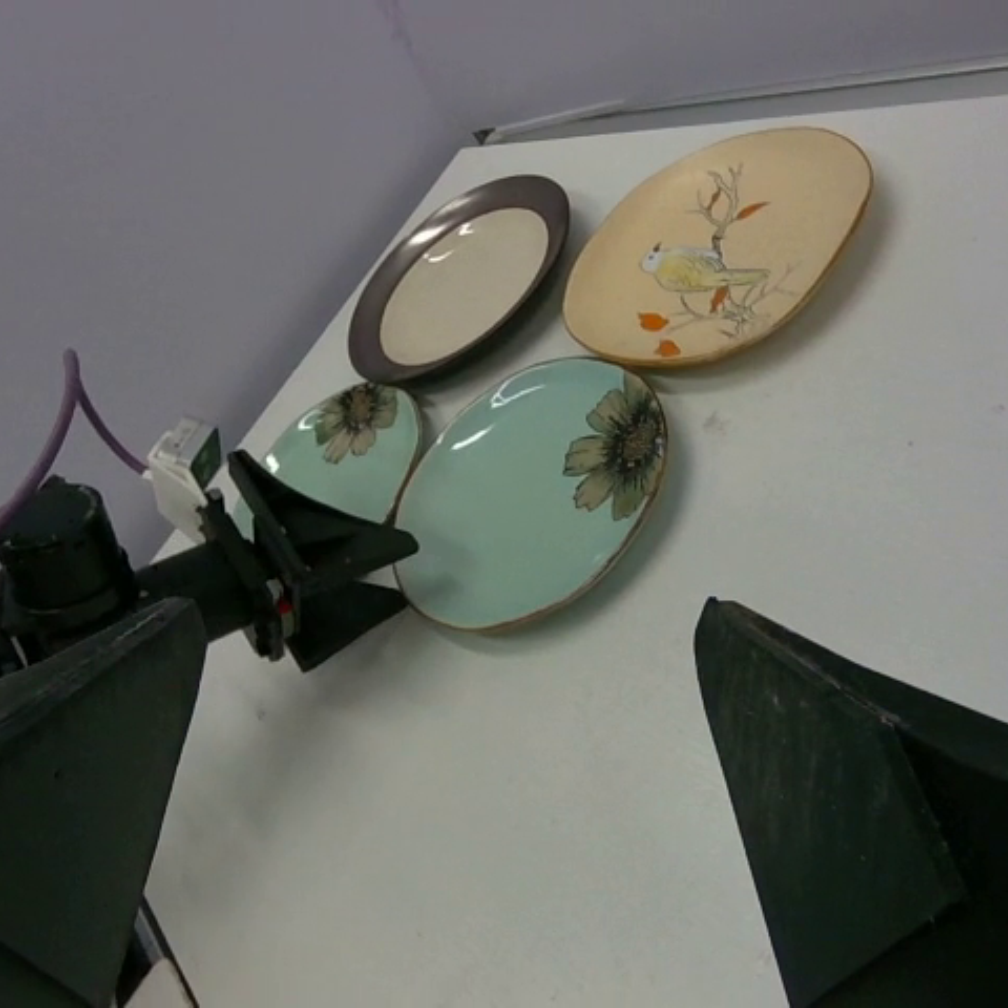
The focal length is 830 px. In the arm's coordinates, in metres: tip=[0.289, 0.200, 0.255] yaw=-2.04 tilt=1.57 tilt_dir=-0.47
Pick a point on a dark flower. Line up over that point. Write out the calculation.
Dark flower: at (616, 456)
Going straight down, the gripper lands at: (841, 929)
Gap right in the image: about -0.051 m
Gap up in the image: about 0.266 m
Image right, in the arm's axes = (cos(yaw), sin(yaw)) = (cos(-2.04), sin(-2.04)) = (-0.452, -0.892)
Image up, in the arm's axes = (-sin(yaw), cos(yaw)) = (0.892, -0.452)
Move = gap right * image right + gap up * image up = -0.051 * (-0.452, -0.892) + 0.266 * (0.892, -0.452) = (0.260, -0.075) m
New position = tip + move = (0.289, 0.200) + (0.260, -0.075) = (0.549, 0.125) m
Length of the move = sqrt(0.260^2 + (-0.075)^2) = 0.271 m
Lined up before the move (within 0.02 m)? 0.271 >= 0.02, so no
